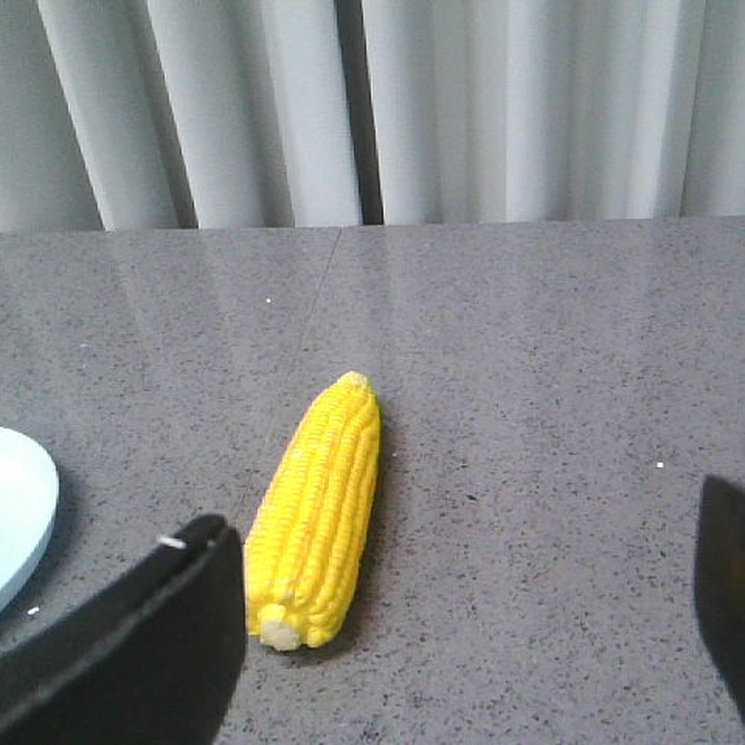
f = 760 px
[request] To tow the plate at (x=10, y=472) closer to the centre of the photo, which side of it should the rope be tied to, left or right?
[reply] right
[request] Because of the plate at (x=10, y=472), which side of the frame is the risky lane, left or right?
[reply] left
